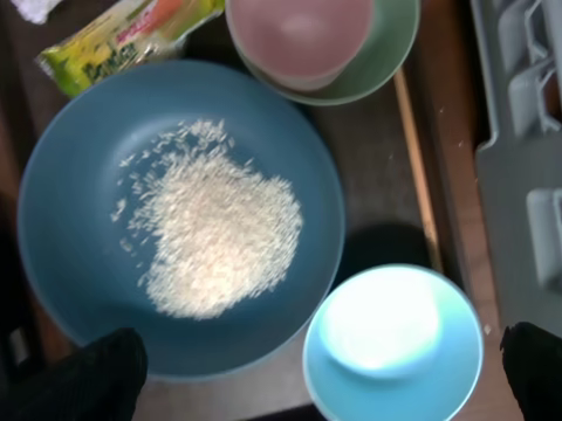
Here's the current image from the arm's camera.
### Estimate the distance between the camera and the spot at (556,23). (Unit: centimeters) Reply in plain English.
Approximately 18 cm.

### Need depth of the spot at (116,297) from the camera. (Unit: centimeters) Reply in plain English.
The camera is 29 cm from the spot at (116,297).

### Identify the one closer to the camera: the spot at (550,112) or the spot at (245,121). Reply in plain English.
That's the spot at (550,112).

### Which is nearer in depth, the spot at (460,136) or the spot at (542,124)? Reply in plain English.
The spot at (542,124) is nearer.

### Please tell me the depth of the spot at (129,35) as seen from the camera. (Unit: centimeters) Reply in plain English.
I'd estimate 28 cm.

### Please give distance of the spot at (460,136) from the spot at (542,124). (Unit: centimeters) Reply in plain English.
Straight line: 7 cm.

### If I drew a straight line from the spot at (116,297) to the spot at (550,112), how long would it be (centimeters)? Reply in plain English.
About 32 cm.

